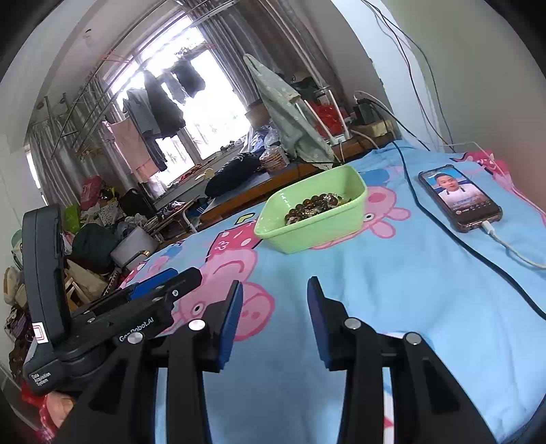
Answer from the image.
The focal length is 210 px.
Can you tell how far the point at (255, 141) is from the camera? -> 150.7 centimetres
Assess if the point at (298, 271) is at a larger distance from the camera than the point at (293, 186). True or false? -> false
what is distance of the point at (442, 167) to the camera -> 26.2 centimetres
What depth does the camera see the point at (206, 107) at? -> 178.9 centimetres
